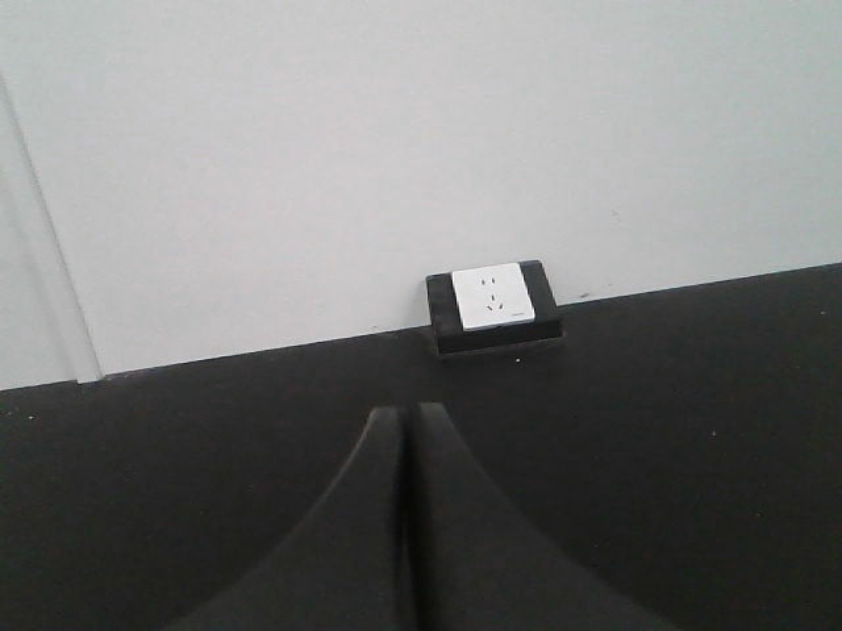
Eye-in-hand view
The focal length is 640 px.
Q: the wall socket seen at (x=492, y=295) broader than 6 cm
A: Yes
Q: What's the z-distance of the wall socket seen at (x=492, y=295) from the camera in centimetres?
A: The depth is 76.9 cm.
